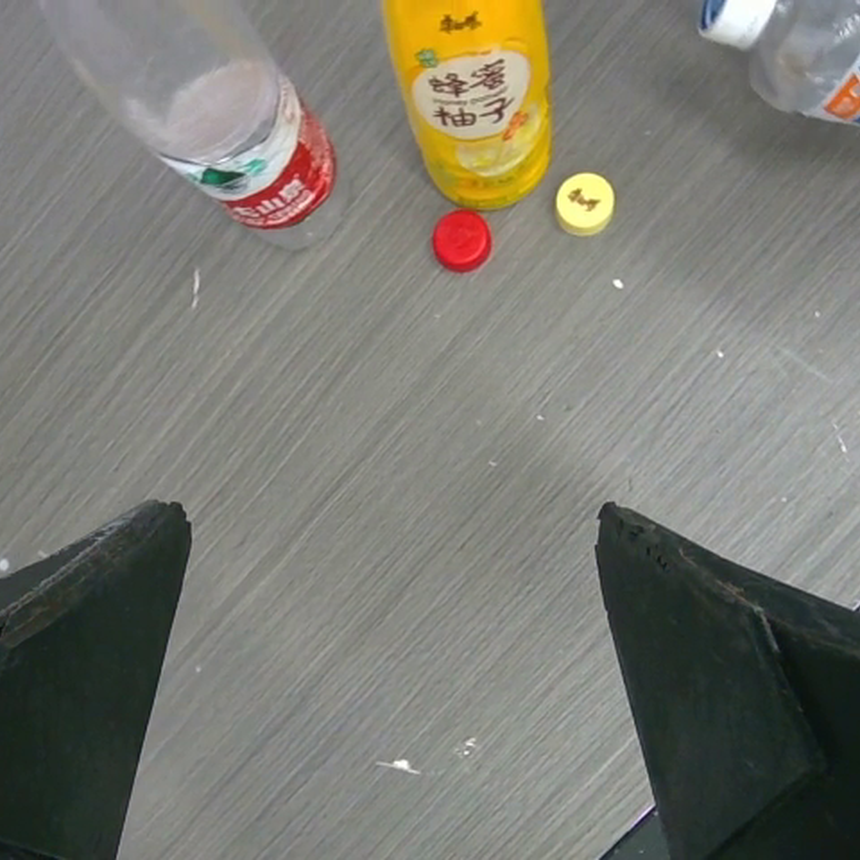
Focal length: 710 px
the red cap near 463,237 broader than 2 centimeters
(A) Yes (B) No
A
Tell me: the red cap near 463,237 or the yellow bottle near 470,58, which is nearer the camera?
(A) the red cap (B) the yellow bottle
B
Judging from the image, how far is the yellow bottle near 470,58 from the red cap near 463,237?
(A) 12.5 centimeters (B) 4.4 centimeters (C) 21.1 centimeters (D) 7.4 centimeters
A
